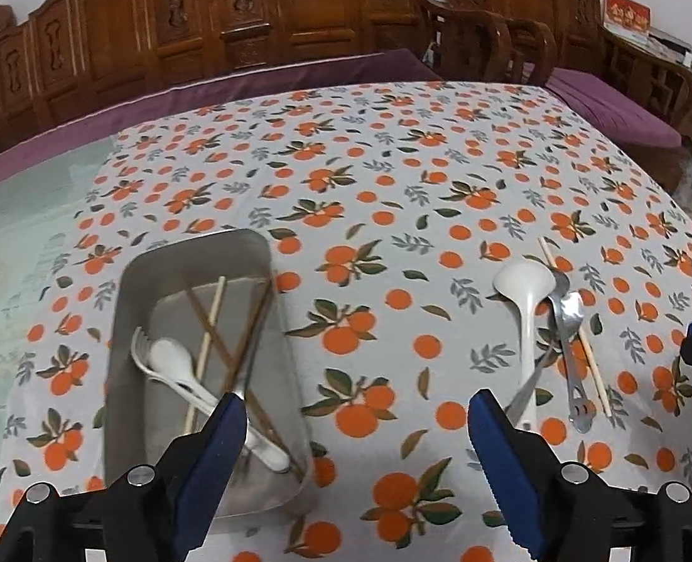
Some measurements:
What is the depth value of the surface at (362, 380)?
~26.6 cm
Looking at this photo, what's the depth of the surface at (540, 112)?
~58.8 cm
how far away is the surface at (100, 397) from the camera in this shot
~25.6 cm
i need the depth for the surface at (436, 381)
~26.2 cm
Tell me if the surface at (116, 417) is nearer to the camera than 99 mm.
no
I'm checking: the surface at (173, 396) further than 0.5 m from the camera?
no
